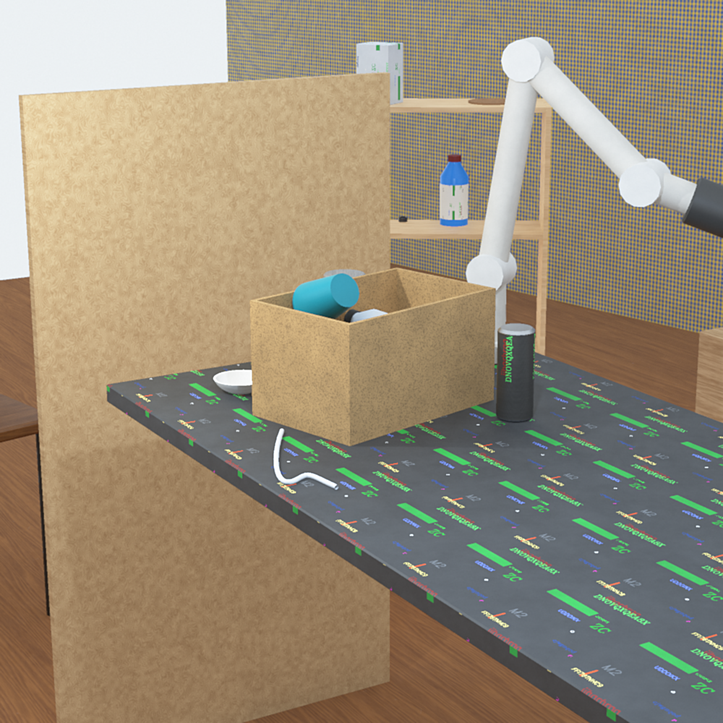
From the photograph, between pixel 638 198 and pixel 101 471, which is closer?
pixel 638 198

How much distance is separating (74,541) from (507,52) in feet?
3.733

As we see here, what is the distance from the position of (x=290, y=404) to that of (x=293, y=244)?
71.0 cm

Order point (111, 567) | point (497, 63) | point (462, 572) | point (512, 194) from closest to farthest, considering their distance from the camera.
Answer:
point (462, 572)
point (512, 194)
point (111, 567)
point (497, 63)

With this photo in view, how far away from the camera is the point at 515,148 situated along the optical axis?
8.115 feet

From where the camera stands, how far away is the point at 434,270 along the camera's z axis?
22.701ft

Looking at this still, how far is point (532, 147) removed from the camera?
250.65 inches

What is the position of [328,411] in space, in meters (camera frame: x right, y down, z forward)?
(-0.045, 0.068, 2.200)

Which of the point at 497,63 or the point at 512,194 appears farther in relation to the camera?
the point at 497,63

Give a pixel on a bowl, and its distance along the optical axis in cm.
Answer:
[235,381], 246.0 cm

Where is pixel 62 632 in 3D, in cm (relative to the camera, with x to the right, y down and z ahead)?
(-53.1, 48.2, 285.4)

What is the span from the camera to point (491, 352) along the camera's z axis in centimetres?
236.2

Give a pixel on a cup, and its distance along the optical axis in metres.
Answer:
[327,296], 2.265 metres

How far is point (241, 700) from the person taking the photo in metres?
3.086

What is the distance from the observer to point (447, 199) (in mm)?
3551

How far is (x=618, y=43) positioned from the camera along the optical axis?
234.43 inches

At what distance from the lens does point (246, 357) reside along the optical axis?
291.6 cm

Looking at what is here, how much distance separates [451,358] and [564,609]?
68.6 centimetres

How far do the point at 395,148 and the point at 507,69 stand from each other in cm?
455.3
